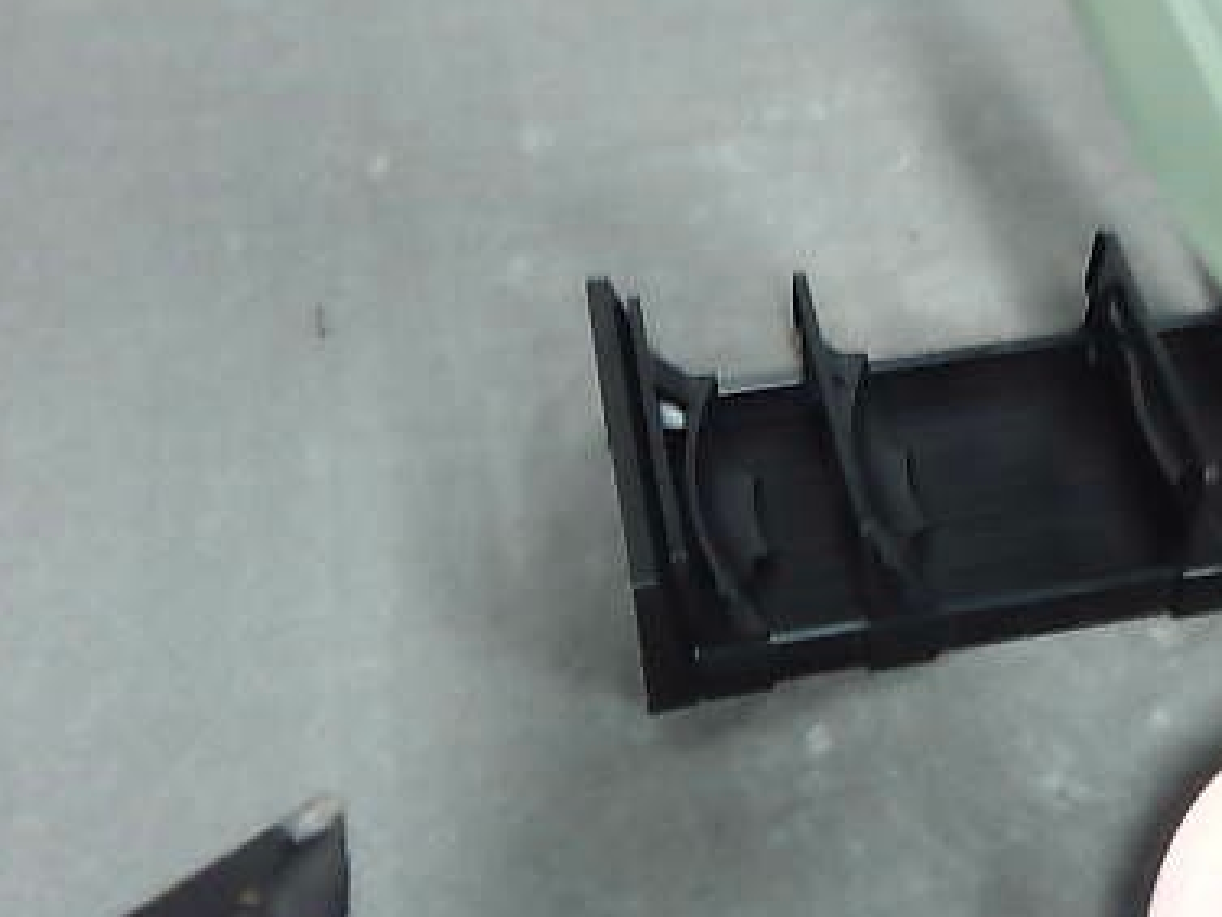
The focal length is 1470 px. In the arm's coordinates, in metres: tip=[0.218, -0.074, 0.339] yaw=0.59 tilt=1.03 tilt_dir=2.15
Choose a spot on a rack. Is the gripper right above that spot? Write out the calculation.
Rack: pixel (947, 557)
Spot straight below the gripper: below the image
Error right in the image ~ 0.047 m
Error up in the image ~ 0.241 m
Image right, in the arm's axes = (cos(yaw), sin(yaw)) = (cos(0.59), sin(0.59)) = (0.831, 0.556)
Image up, in the arm's axes = (-sin(yaw), cos(yaw)) = (-0.556, 0.831)
Move = error right * image right + error up * image up = 0.047 * (0.831, 0.556) + 0.241 * (-0.556, 0.831) = (-0.095, 0.226) m
New position = tip + move = (0.218, -0.074) + (-0.095, 0.226) = (0.123, 0.152) m
Length of the move = sqrt((-0.095)**2 + 0.226**2) = 0.245 m
Lined up (within 0.02 m)? 0.245 >= 0.02, so no
